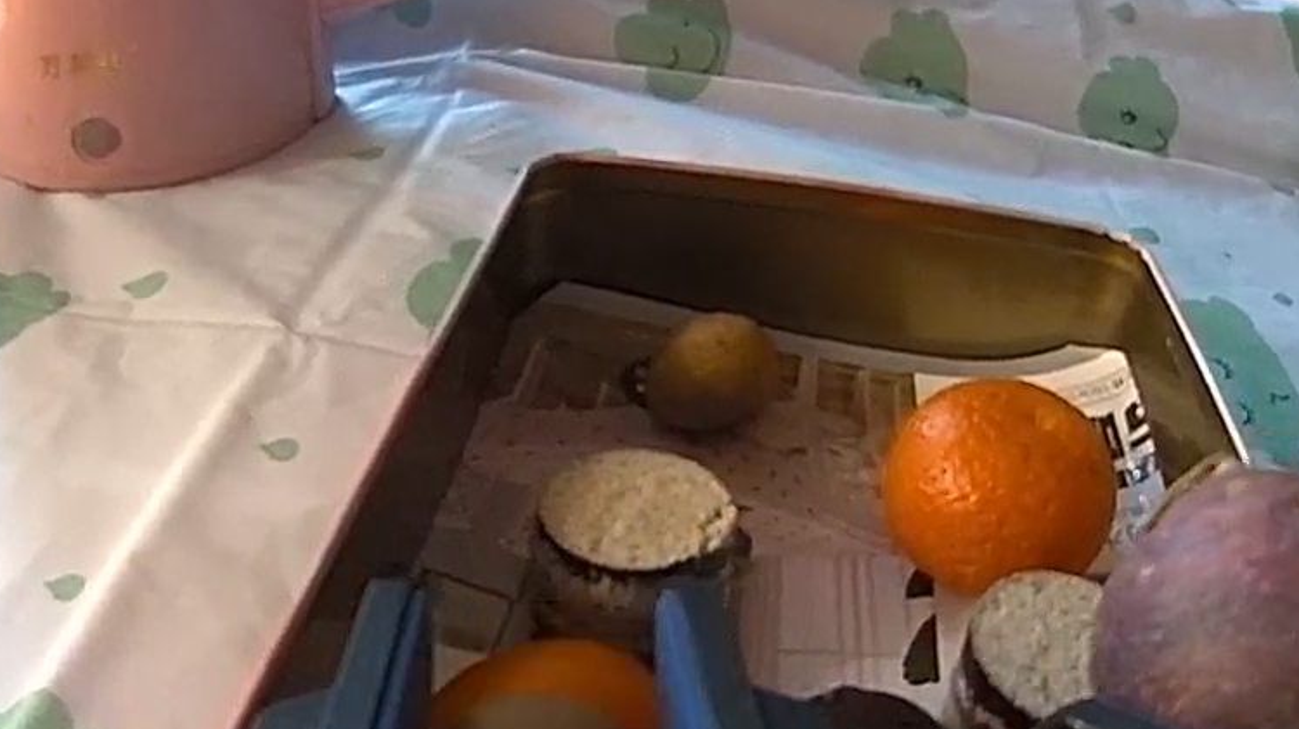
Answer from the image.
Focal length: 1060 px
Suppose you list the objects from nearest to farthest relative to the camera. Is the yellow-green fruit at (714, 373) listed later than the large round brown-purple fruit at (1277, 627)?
Yes
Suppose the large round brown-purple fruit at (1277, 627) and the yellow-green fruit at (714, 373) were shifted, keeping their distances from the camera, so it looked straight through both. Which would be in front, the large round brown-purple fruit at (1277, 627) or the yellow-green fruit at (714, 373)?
The large round brown-purple fruit
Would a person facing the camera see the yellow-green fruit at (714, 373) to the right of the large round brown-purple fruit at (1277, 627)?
Yes
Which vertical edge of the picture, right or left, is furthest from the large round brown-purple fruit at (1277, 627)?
Left
